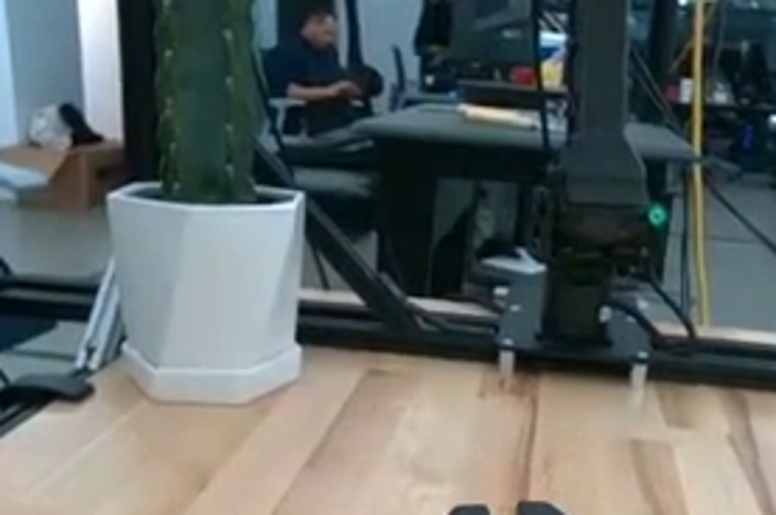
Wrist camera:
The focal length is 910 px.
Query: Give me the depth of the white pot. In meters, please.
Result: Around 0.600 m.
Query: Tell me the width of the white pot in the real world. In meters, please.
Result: I'd estimate 0.123 m.
